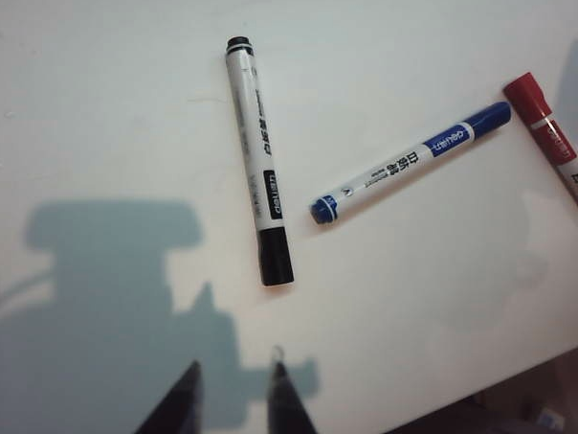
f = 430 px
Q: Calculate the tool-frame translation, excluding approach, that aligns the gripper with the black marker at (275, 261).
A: 5 millimeters to the right, 62 millimeters down
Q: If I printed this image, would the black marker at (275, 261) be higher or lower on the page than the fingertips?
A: higher
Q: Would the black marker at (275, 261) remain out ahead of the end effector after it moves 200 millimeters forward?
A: no
